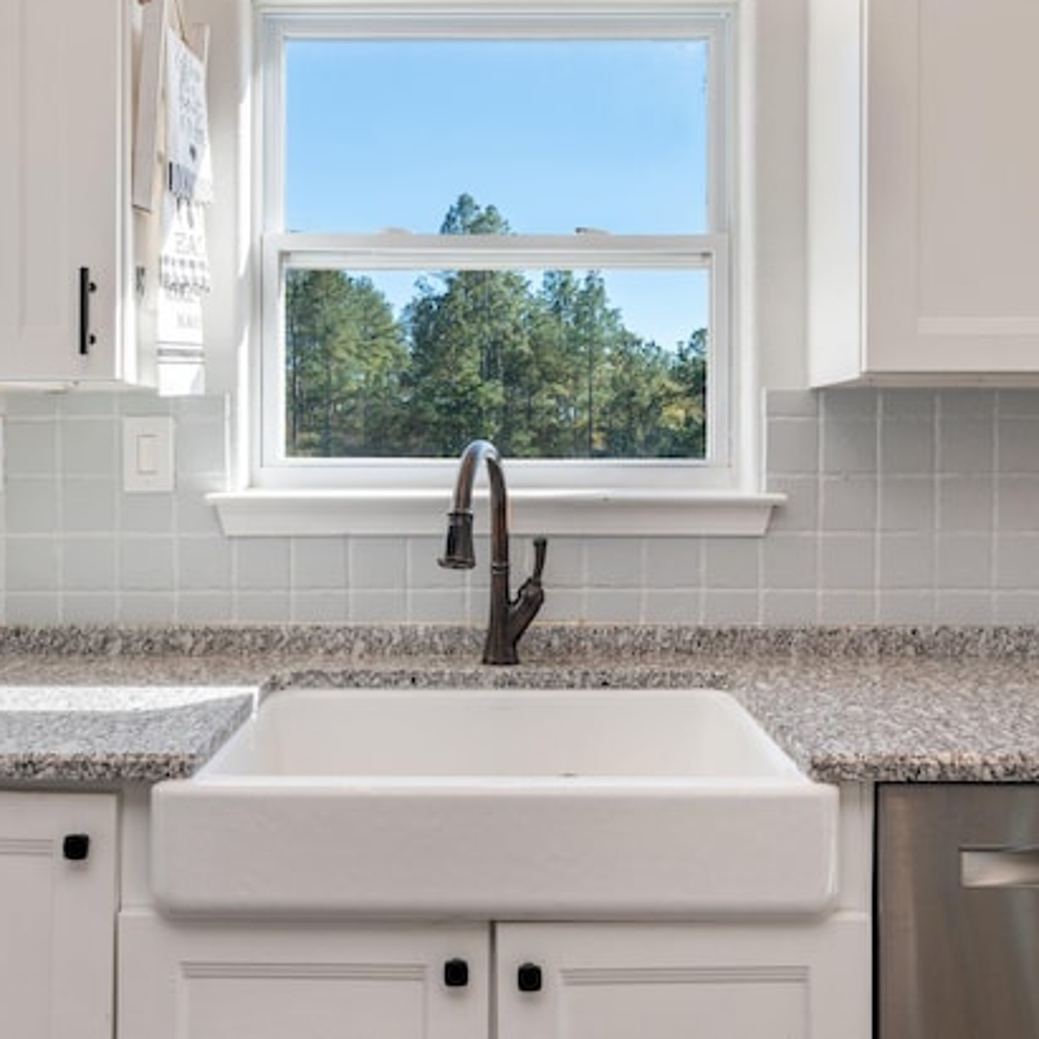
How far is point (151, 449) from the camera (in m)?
1.769
